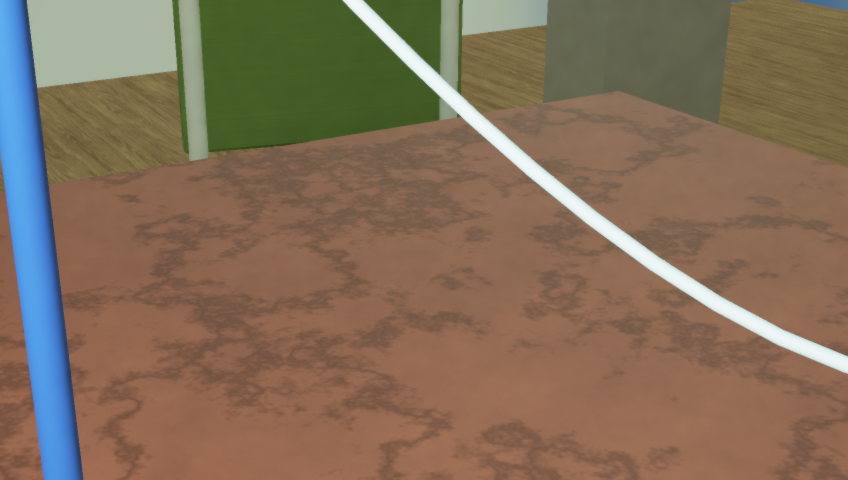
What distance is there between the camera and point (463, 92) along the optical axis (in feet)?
13.900

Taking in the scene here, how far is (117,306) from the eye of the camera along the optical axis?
0.705 meters

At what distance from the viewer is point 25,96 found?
33.6 centimetres

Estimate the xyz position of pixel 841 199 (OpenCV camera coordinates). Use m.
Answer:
(0.321, -0.031, 0.893)

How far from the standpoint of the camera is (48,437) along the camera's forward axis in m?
0.376

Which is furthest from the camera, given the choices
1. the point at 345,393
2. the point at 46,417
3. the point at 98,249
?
the point at 98,249

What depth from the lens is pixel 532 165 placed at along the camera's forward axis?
0.268 meters

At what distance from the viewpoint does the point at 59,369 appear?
36.9 cm

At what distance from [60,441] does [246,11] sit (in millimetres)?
1316

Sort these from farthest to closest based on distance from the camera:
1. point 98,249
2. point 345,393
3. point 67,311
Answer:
point 98,249 > point 67,311 > point 345,393

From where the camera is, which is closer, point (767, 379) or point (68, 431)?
point (68, 431)

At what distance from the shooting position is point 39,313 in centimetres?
36.0

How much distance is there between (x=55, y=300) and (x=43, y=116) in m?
3.748

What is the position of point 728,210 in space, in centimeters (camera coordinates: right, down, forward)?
(22.7, -2.2, 86.9)

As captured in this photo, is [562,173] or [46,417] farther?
[562,173]

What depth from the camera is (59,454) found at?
14.91 inches

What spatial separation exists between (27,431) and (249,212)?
1.033 ft

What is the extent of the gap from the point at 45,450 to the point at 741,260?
52.6 centimetres

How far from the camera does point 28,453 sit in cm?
55.2

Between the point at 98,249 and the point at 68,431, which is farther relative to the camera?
the point at 98,249

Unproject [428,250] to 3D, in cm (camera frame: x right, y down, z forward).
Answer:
(0.3, 0.7, 79.1)

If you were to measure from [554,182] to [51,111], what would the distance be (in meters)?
3.933

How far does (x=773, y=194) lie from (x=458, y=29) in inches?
35.31
